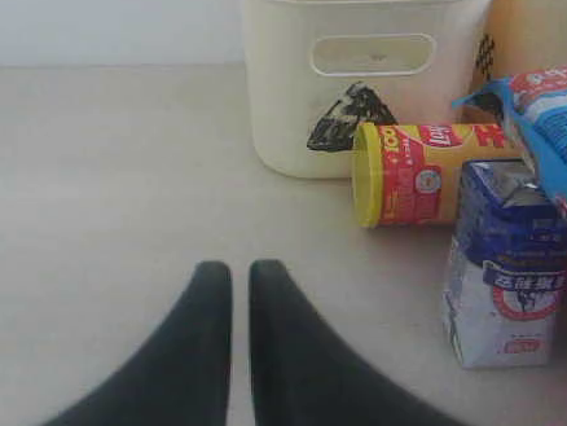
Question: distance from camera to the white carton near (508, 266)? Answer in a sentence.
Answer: In this image, the depth of the white carton near (508, 266) is roughly 31.7 centimeters.

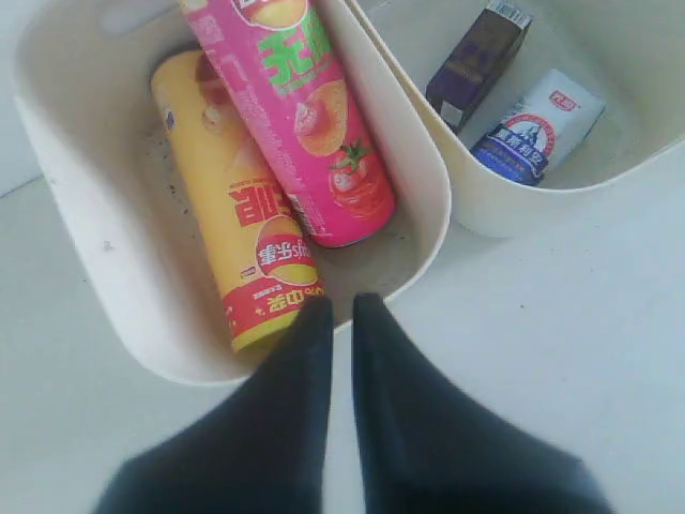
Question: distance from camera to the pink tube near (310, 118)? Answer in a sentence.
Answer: In this image, the depth of the pink tube near (310, 118) is roughly 29.6 centimeters.

